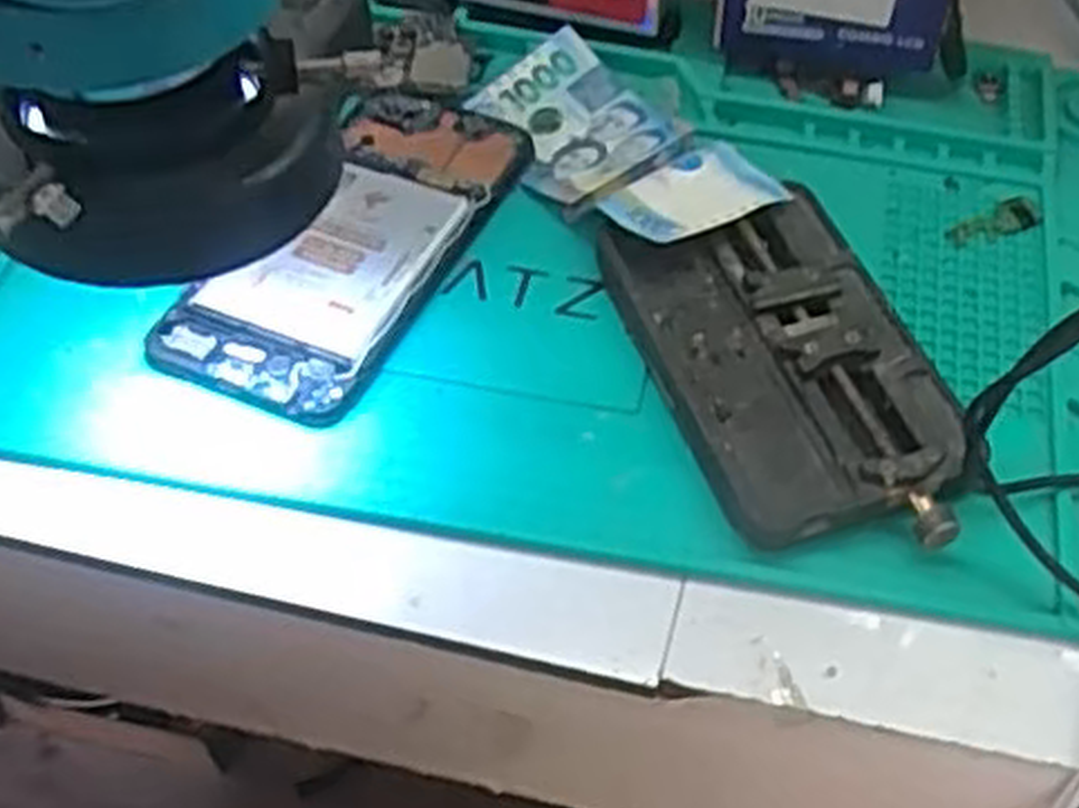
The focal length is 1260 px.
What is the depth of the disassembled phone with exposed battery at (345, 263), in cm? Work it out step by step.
Edge pixels: (448, 104), (231, 399)
Actual size ≈ 13.3 cm
Size in the image = √((448 − 231)² + (399 − 104)²) = 366 px
Depth = focal length × actual size ÷ size in the image = 1260 × 13.3 ÷ 366 = 45.8 cm
